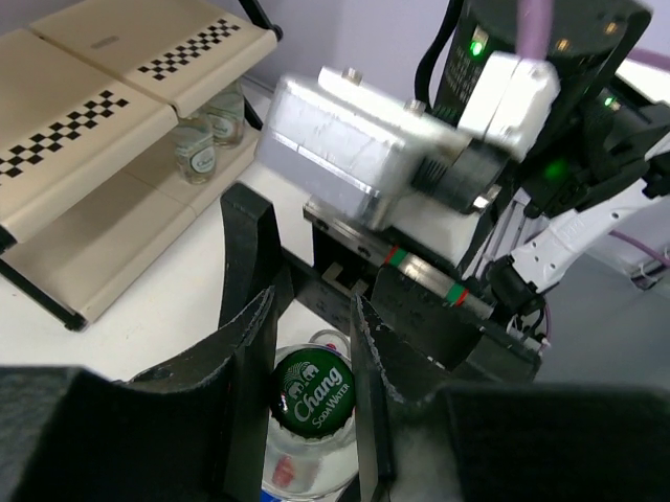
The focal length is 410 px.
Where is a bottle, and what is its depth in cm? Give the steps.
Pixel: (192, 135)
Edge pixels: (174, 152), (212, 144)
Span in the image = √((212 − 174)² + (152 − 144)²) = 39 px
Physical span ≈ 6.0 cm
Distance from the camera = focal length × physical span / span in the image = 410 × 6.0 / 39 = 63.1 cm
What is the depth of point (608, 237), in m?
0.81
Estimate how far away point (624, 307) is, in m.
0.77
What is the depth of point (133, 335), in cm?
57.1
